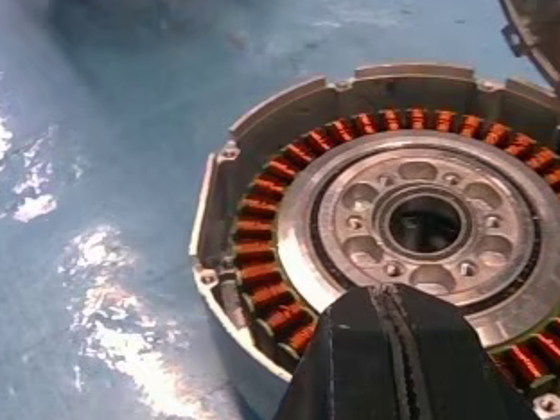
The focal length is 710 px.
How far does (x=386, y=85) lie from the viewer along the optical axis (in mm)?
179

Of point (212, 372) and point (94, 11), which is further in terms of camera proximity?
point (94, 11)

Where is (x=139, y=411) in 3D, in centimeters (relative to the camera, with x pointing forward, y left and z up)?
(15.7, 3.1, -4.5)

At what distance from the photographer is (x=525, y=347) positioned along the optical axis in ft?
0.425

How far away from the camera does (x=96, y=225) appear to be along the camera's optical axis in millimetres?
196

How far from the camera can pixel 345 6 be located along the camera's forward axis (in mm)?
257

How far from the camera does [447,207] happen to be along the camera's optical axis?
15.4cm

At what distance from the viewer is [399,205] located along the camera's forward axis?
0.154m

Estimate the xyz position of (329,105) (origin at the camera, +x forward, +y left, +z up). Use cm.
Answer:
(17.9, -1.2, 2.6)

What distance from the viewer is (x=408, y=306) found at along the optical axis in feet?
0.295

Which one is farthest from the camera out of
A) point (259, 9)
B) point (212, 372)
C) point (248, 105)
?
point (259, 9)

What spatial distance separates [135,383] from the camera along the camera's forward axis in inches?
6.38

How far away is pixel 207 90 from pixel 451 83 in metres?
0.086

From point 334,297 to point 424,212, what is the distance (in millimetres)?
33

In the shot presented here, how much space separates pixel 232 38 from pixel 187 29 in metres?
0.018

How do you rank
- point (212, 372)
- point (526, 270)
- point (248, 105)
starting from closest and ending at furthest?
point (526, 270)
point (212, 372)
point (248, 105)

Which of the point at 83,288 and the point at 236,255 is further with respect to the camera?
the point at 83,288

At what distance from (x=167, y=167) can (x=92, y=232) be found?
0.030 metres

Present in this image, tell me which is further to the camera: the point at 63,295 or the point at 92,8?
the point at 92,8

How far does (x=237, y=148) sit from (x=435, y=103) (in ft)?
0.175

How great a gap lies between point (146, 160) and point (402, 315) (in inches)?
5.45

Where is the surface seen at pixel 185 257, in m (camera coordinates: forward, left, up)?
(0.186, 0.024, -0.012)

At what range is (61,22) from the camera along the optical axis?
0.264 m
